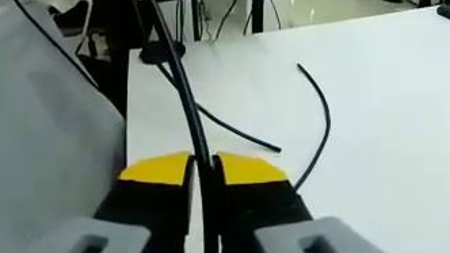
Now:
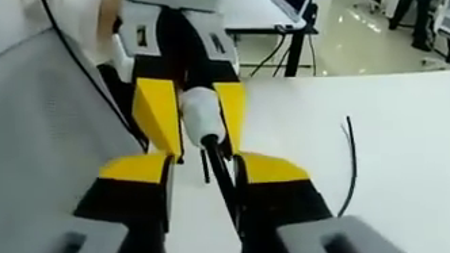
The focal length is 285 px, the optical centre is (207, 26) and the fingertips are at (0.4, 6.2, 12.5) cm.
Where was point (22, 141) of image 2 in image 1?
[7, 108]
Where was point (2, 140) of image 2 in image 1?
out of view
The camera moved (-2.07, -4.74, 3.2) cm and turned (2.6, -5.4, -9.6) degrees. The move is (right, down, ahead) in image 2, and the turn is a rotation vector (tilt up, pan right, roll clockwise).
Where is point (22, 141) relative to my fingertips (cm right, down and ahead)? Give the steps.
In image 1: (7, 108)
Lens distortion: too large to triangulate
Depth by eye ≈ 20.8 cm
Right of the camera ≈ -17.2 cm
Down from the camera ≈ 10.7 cm
From the fingertips = (right, down, depth) - fingertips = (-17.2, 10.7, 20.8) - (0.4, 6.2, 12.5) = (-17.6, 4.5, 8.3) cm
Between the fingers? no
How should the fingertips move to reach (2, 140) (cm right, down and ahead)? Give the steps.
In image 1: out of view, so can't triangulate
Depth by eye ≈ 18.6 cm
Right of the camera ≈ -17.9 cm
Down from the camera ≈ 9.9 cm
From the fingertips = (right, down, depth) - fingertips = (-17.9, 9.9, 18.6) - (0.4, 6.2, 12.5) = (-18.3, 3.7, 6.1) cm
Between the fingers? no
